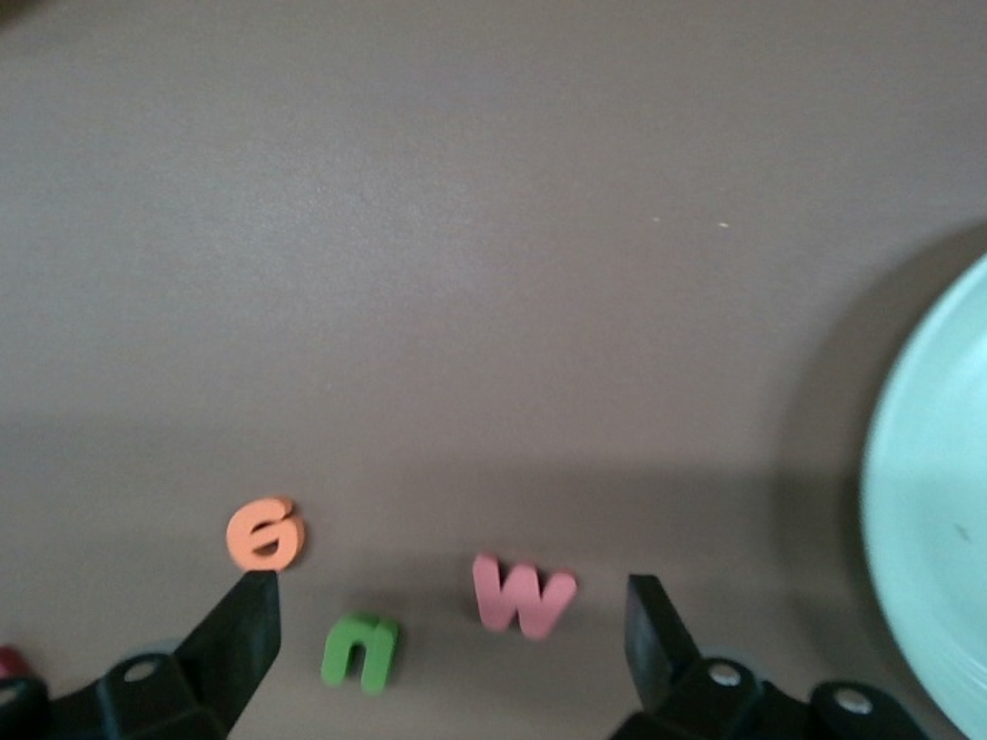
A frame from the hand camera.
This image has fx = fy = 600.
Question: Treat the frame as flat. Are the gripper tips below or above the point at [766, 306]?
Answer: below

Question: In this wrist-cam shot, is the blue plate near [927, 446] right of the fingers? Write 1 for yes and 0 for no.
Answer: 1

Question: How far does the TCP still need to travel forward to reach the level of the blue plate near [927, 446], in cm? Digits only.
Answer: 3.7

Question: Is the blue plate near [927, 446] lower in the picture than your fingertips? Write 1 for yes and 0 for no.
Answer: 0

